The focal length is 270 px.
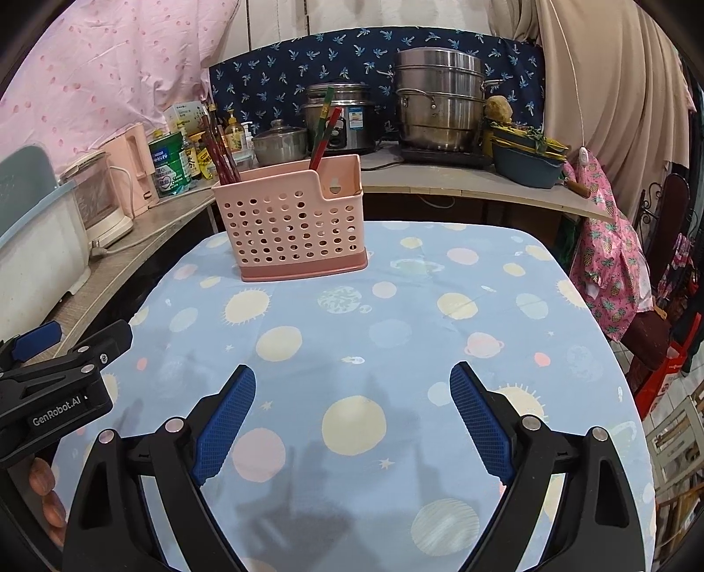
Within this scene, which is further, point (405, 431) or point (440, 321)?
point (440, 321)

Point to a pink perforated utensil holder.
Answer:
[296,225]

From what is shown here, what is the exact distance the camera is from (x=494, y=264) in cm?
36.0

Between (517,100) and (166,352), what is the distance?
1.260 m

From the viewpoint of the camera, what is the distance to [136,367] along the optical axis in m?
0.252

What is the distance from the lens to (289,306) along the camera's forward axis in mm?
322

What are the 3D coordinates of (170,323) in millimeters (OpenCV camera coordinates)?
(-250, 38, 311)

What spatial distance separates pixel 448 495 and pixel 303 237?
0.314 metres

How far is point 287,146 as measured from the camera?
2.458 feet

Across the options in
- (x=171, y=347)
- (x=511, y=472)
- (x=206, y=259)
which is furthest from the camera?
(x=206, y=259)

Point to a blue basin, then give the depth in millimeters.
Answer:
[526, 165], 547 millimeters

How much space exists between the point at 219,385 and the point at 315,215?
0.219 meters

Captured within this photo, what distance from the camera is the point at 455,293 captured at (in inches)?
12.48

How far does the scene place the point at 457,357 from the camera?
245 millimetres

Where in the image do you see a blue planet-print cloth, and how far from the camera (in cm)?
(396, 335), 27.5 cm

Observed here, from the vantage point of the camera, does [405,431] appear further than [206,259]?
No

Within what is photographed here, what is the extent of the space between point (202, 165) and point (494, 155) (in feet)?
3.236

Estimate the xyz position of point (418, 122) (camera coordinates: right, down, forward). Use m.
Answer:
(0.180, -0.487, 0.639)

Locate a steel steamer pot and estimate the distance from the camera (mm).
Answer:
(440, 110), 583 mm

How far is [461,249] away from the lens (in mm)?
394

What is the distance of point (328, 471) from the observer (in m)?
0.174
